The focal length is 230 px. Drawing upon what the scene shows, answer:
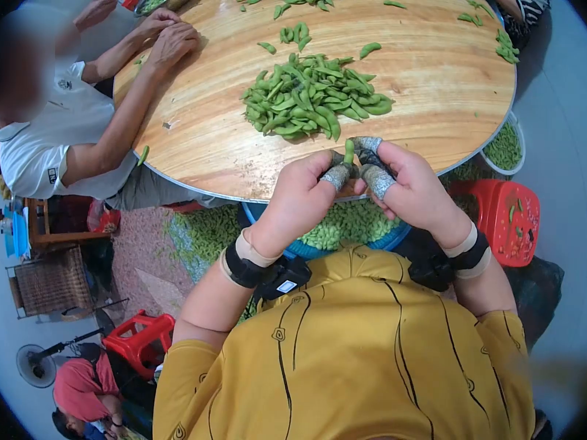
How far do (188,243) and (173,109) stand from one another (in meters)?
1.030

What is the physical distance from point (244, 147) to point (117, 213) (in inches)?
61.50

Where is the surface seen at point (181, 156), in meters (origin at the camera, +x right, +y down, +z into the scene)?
(-0.203, -0.113, 0.363)

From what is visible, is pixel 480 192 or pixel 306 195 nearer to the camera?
pixel 306 195

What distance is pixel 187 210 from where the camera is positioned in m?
1.199

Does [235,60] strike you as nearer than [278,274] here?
No

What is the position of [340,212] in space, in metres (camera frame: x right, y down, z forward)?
(0.106, -0.016, 0.509)

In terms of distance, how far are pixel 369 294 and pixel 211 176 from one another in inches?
11.61

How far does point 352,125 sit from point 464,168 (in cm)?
90.5

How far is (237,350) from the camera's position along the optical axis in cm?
18.9

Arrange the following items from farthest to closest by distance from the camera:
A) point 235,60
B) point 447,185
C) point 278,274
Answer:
point 447,185 > point 235,60 > point 278,274

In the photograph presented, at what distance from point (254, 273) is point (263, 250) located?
3.5 centimetres

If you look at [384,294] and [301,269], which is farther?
[301,269]

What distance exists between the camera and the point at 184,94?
35.9 centimetres

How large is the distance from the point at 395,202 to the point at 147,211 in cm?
153.7

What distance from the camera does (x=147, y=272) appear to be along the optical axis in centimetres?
129.6

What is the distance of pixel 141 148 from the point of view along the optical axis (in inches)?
15.07

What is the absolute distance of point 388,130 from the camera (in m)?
0.302

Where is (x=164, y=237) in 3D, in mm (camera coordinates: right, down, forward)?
(-806, 111, 1253)

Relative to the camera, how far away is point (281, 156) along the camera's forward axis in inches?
13.04

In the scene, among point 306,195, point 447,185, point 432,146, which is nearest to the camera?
point 306,195

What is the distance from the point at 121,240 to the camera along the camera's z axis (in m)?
1.349

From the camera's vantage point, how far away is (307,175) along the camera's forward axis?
225mm
